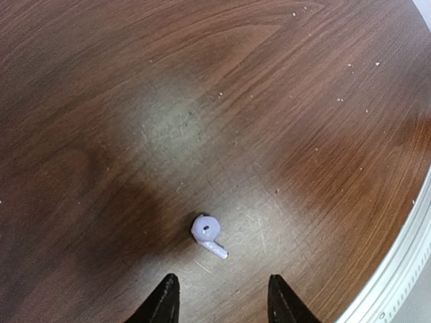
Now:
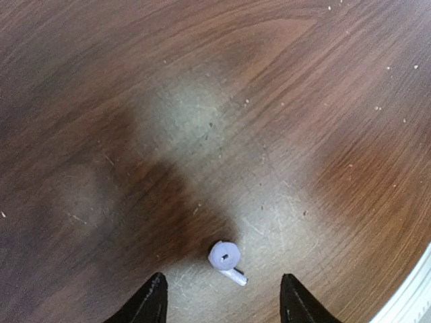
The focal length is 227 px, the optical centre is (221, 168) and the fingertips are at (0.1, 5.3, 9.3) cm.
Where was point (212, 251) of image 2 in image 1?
[194, 224]
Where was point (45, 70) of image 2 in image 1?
[44, 67]
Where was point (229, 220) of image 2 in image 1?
[209, 196]
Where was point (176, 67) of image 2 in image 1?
[160, 66]
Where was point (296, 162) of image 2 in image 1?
[266, 145]
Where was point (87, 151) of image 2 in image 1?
[82, 137]
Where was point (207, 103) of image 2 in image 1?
[186, 95]
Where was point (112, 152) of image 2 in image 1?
[105, 138]
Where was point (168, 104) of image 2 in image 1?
[153, 96]
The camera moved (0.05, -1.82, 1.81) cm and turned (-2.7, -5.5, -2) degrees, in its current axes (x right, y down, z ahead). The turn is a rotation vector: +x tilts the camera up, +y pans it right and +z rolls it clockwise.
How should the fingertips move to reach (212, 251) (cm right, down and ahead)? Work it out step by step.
Match in image 1: (194, 224)
Lens distortion: small
Corrected for the turn = (194, 224) rotated by (2.7, 5.5, 2) degrees = (214, 212)
Parallax in y = 212 - 251 = -39 px
Pixels from centre = 212 - 168 = 44 px
Depth = (focal length * move down - pixels from centre * move ahead) / parallax = (227 * (-1.82) - 44 * 1.81) / (-39) = (-413.14 - 79.64) / (-39) = -492.78 / (-39) = 12.6 cm
Right of the camera: about -0.5 cm
Down from the camera: about 4.8 cm
Offset = (right, down, depth) - fingertips = (-0.5, 4.8, 12.6) - (0.1, 5.3, 9.3) = (-0.6, -0.5, 3.3) cm
Would closing now pinch that exact spot? no
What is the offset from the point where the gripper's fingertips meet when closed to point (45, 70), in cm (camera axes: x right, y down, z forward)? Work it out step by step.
Match in image 1: (44, 67)
Lens distortion: too large to triangulate
Estimated depth: about 10.1 cm
Right of the camera: about -10.8 cm
Down from the camera: about -6.0 cm
Offset = (right, down, depth) - fingertips = (-10.8, -6.0, 10.1) - (0.1, 5.3, 9.3) = (-10.9, -11.3, 0.8) cm
Would closing now pinch that exact spot? no
